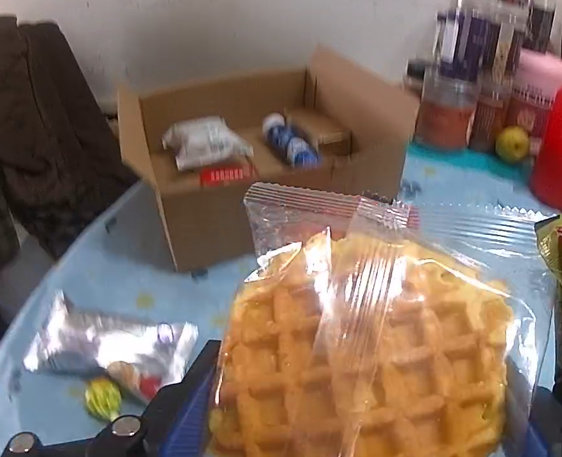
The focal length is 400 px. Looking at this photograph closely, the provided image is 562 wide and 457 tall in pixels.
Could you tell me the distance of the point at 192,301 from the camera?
0.316m

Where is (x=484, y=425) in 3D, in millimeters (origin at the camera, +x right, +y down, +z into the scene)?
(44, 44, 71)

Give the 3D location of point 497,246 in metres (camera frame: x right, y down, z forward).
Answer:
(0.066, 0.005, 0.107)

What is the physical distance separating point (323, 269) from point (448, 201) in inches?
14.79

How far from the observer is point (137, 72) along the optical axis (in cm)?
93.1

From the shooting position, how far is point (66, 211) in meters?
0.800

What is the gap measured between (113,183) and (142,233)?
0.632 meters

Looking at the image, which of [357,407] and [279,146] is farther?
[279,146]

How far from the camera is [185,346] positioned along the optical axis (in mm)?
264

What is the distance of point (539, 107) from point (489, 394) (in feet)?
1.857

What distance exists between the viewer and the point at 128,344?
0.801ft

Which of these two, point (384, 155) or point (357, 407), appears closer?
point (357, 407)

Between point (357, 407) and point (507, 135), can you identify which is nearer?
point (357, 407)

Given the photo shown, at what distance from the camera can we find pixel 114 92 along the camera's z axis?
3.283 feet

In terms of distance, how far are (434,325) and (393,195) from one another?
32.4 cm

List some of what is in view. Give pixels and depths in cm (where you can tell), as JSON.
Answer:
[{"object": "green apple", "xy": [513, 142], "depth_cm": 48.4}, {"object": "pink tub", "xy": [542, 73], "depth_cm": 44.9}, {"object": "open cardboard box", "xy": [250, 166]}]

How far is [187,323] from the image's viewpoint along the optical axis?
0.298m

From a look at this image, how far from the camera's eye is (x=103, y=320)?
247mm
